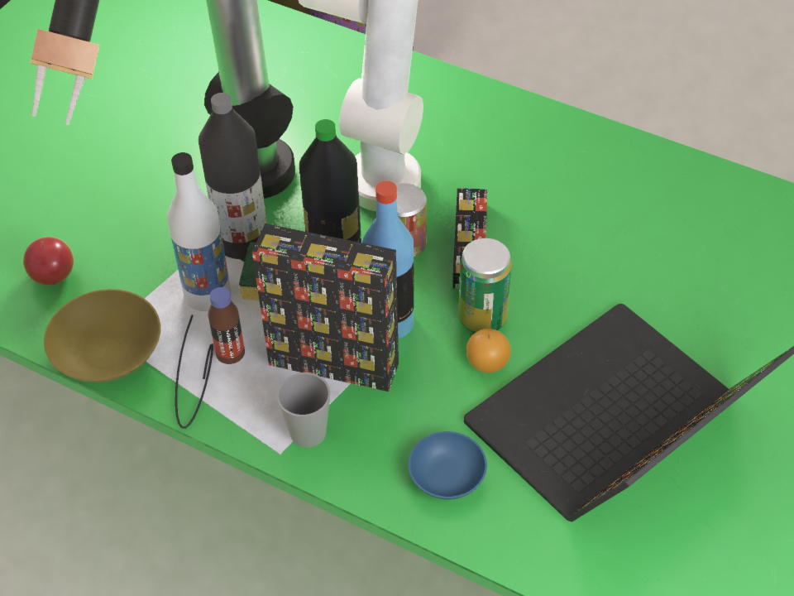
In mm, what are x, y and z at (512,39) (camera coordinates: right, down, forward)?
(324, -725, 3788)

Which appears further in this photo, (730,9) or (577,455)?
(730,9)

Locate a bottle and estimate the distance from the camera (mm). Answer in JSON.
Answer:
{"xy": [330, 186], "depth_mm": 2009}

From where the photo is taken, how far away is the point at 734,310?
2.14 metres

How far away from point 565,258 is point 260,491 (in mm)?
985

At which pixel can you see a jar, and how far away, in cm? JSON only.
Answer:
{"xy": [484, 285], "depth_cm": 202.1}

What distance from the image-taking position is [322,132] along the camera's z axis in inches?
77.39

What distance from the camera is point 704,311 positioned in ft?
7.02

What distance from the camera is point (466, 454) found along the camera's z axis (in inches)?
77.35

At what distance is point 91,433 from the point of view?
116.78 inches

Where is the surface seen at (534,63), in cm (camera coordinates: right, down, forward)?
(38.0, -64.6, 372.2)

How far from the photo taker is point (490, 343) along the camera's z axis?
79.91 inches

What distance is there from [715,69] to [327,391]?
7.031 feet

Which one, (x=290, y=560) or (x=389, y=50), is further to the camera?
(x=290, y=560)

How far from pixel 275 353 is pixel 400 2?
565 mm

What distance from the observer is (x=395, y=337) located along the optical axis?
2010 mm

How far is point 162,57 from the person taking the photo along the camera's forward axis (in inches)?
100.37

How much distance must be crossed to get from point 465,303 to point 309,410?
0.958 feet

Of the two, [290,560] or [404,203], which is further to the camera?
[290,560]
